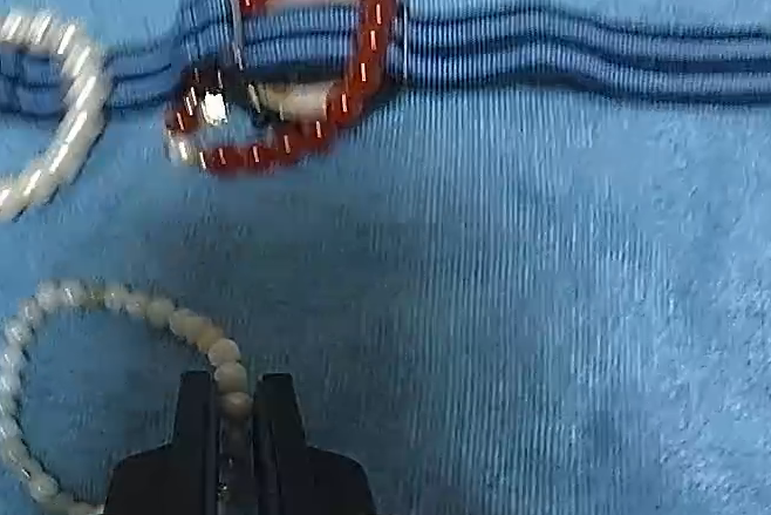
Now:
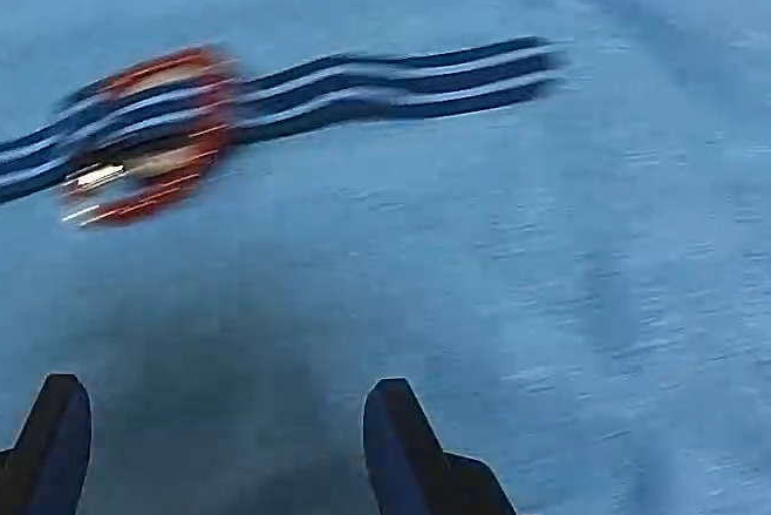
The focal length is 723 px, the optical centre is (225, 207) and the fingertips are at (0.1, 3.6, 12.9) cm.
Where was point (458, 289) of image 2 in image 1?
[644, 339]
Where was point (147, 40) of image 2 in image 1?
out of view
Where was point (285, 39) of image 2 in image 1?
out of view
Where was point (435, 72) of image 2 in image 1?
[650, 49]
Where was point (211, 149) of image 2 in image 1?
[364, 95]
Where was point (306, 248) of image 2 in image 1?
[462, 246]
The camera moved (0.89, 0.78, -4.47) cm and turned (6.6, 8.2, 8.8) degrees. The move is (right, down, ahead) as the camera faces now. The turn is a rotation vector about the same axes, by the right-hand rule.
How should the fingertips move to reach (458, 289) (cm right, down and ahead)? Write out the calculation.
Same point in image 1: (644, 339)
Lens distortion: too large to triangulate
Depth by eye ≈ 16.8 cm
Right of the camera ≈ 5.6 cm
Down from the camera ≈ 2.0 cm
From the fingertips = (right, down, depth) - fingertips = (5.6, 2.0, 16.8) - (0.1, 3.6, 12.9) = (5.5, -1.6, 3.9) cm
Between the fingers? no
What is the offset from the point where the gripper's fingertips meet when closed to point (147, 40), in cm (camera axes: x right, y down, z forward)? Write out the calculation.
Same point in image 1: out of view, so can't triangulate
Depth by eye ≈ 23.4 cm
Right of the camera = (x - centre x) × depth / focal length = (147 - 225) × 23.4 / 723 = -2.5 cm
Down from the camera = (y - centre y) × depth / focal length = (40 - 207) × 23.4 / 723 = -5.4 cm
From the fingertips = (right, down, depth) - fingertips = (-2.5, -5.4, 23.4) - (0.1, 3.6, 12.9) = (-2.6, -9.0, 10.5) cm
Between the fingers? no
